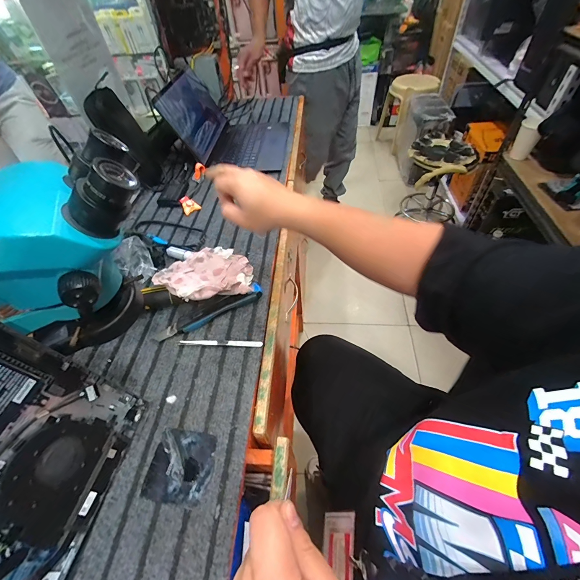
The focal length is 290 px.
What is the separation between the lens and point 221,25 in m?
0.998

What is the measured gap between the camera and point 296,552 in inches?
7.97

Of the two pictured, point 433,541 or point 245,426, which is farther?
point 245,426

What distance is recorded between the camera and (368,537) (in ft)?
1.058

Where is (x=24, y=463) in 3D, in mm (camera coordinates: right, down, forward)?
(-247, 161, 270)

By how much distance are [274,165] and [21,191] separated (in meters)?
0.635

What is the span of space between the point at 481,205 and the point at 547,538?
4.614 ft

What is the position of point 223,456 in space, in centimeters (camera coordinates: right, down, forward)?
(-8.4, 20.8, 36.4)

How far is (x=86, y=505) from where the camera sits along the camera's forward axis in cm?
31.3

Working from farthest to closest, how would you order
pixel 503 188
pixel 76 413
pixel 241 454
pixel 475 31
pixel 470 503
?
1. pixel 475 31
2. pixel 503 188
3. pixel 241 454
4. pixel 76 413
5. pixel 470 503

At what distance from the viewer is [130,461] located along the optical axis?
1.208 feet

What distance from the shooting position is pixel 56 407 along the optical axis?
30.1cm

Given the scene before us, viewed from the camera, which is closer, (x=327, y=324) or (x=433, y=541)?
(x=433, y=541)

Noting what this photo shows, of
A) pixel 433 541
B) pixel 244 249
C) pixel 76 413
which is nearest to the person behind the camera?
pixel 433 541

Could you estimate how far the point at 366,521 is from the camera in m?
0.338

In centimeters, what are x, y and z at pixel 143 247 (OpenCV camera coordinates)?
(-28.7, -8.4, 56.9)

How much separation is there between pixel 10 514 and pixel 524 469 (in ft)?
1.394

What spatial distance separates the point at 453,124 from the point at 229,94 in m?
1.472

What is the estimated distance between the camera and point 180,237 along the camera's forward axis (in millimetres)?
637

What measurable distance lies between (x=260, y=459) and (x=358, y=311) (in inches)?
44.34

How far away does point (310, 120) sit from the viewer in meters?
1.318

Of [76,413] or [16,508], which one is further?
[76,413]

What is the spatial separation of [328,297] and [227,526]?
118.8cm
